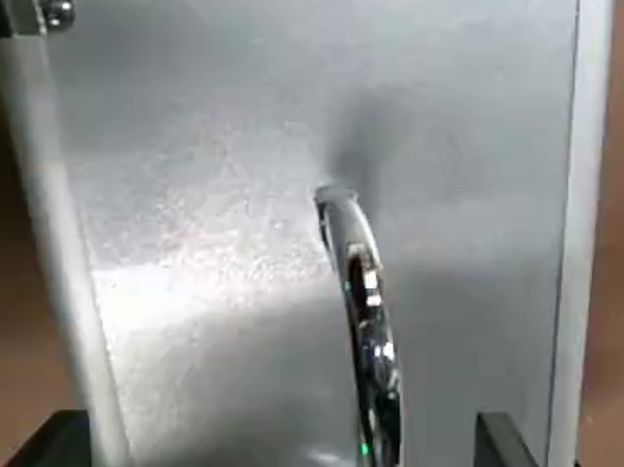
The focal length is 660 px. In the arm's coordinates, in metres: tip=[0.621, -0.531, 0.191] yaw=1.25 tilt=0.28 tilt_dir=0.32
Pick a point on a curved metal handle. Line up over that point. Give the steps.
Curved metal handle: pixel (361, 353)
Spot straight below the gripper: (276, 359)
Error right in the picture ≈ 0.016 m
Error up in the picture ≈ 0.023 m
Picture right, in the arm's axes = (cos(yaw), sin(yaw)) = (cos(1.25), sin(1.25)) = (0.315, 0.949)
Picture up, in the arm's axes = (-sin(yaw), cos(yaw)) = (-0.949, 0.315)
Move = error right × picture right + error up × picture up = 0.016 × (0.315, 0.949) + 0.023 × (-0.949, 0.315) = (-0.017, 0.022) m
New position = tip + move = (0.621, -0.531) + (-0.017, 0.022) = (0.604, -0.509) m
Distance to move = √((-0.017)² + 0.022²) = 0.028 m
Lined up already (within 0.02 m)? 0.028 ≥ 0.02, so no
